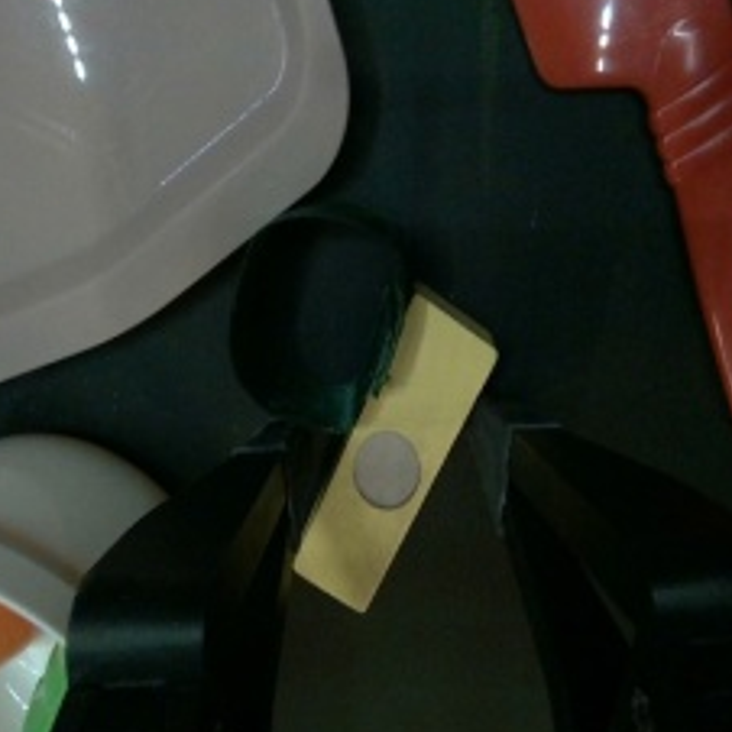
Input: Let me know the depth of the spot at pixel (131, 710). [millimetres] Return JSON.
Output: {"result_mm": 68}
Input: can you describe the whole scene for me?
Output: a dark gripper reaches over a dark surface, with a yellow block that has a grey circle on it between its jaws. a dark green ring-shaped object sits against the block, and a pale, shiny dish or tray fills the upper left. there's a glossy red plastic object on the right and a whitish container with something orange and green in it at the lower left.
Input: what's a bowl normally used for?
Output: holding food or other things
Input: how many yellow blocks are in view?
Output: there's one yellow block.
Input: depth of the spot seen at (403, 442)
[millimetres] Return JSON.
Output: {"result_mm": 141}
